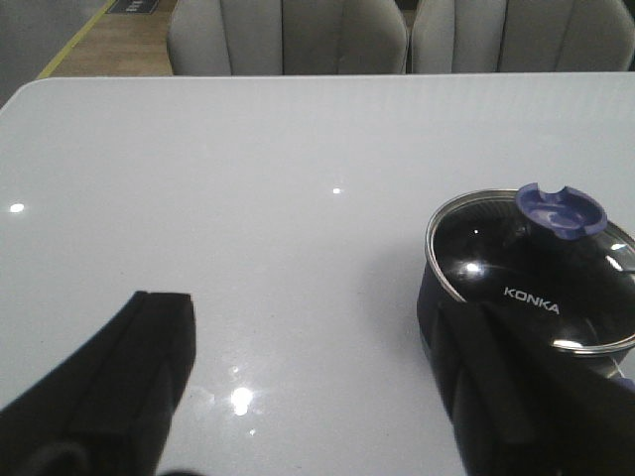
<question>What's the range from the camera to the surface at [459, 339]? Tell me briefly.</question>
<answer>Roughly 9.5 centimetres from the viewpoint.</answer>
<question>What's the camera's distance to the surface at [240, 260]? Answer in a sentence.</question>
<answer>It's about 49.4 centimetres away.</answer>
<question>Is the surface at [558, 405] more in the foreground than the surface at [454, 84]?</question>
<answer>Yes</answer>
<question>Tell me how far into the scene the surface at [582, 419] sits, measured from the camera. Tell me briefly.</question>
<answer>7.0 centimetres from the camera.</answer>
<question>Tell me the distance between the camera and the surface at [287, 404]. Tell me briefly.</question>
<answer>Around 37.4 centimetres.</answer>
